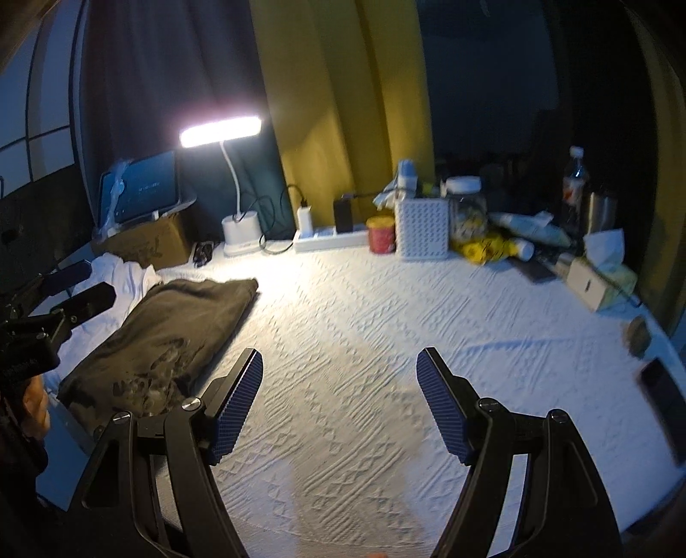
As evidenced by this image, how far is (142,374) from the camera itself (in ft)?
0.835

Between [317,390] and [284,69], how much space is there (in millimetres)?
547

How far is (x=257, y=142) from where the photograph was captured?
1.640ft

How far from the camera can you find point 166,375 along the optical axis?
25.5cm

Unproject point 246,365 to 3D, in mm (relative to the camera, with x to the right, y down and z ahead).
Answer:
(-36, 33, 95)

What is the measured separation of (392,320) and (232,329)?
0.707ft

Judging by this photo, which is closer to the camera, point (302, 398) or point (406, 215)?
point (302, 398)

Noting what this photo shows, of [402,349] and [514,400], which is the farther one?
[402,349]

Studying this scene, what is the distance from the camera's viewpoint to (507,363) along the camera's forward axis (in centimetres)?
23.4

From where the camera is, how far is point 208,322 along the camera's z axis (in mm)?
348

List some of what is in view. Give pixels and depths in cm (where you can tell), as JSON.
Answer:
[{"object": "olive garment", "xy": [171, 335], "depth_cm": 32.6}, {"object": "dark phone", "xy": [662, 386]}, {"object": "tissue box", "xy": [600, 274]}]

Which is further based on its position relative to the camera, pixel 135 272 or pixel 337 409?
pixel 135 272

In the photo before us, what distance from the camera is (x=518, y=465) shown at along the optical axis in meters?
0.139

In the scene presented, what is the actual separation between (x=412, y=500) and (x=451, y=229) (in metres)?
0.409

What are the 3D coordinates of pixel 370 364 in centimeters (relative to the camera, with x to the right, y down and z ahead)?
(3.3, 9.1, 27.6)

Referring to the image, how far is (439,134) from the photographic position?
57.0 cm

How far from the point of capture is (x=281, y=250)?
1.897 ft

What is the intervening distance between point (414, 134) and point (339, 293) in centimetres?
31.1
